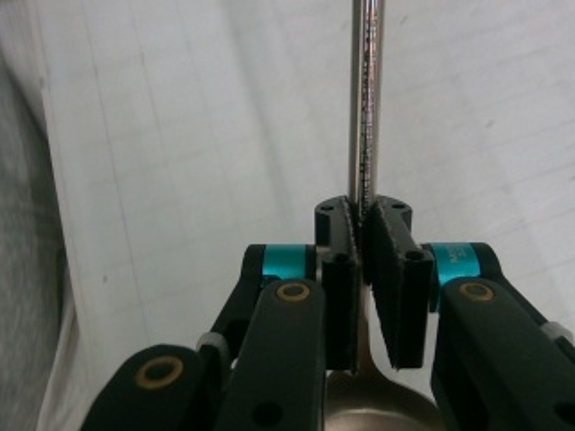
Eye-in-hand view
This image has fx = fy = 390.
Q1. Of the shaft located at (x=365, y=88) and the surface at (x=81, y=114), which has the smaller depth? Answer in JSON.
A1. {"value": "shaft located at (x=365, y=88)"}

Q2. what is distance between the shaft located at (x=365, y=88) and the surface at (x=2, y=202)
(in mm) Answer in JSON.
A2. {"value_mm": 226}

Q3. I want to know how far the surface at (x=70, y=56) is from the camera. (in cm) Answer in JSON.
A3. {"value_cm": 20.4}

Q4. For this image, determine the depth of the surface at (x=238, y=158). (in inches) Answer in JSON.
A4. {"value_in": 7.1}

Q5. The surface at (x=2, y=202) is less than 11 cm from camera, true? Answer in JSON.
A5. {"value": false}

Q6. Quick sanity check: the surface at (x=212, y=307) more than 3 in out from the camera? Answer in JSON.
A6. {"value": true}

